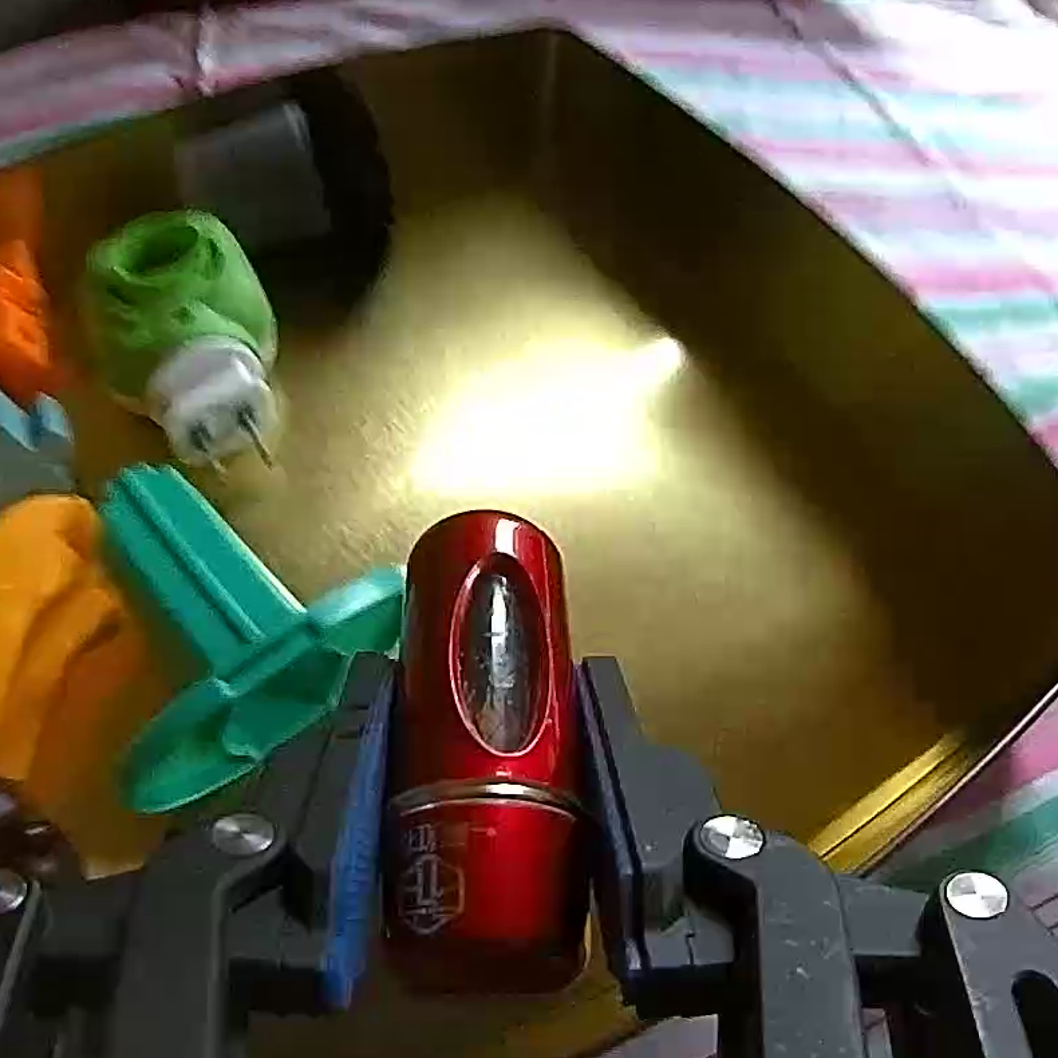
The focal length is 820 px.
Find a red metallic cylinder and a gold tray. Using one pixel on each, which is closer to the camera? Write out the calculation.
Red metallic cylinder: pixel (482, 873), depth ≈ 8.7 cm
Gold tray: pixel (839, 572), depth ≈ 20.5 cm
Comparison: 8.7 < 20.5
Closer: red metallic cylinder
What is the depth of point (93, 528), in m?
0.173
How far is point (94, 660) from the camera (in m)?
0.179
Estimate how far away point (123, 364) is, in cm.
20.0
